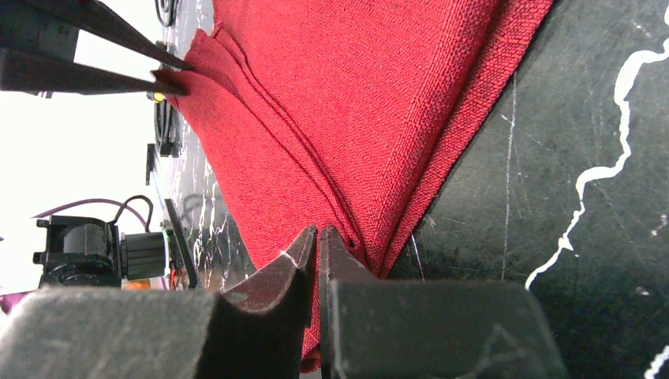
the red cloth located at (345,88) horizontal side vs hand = right
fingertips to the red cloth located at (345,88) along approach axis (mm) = 41
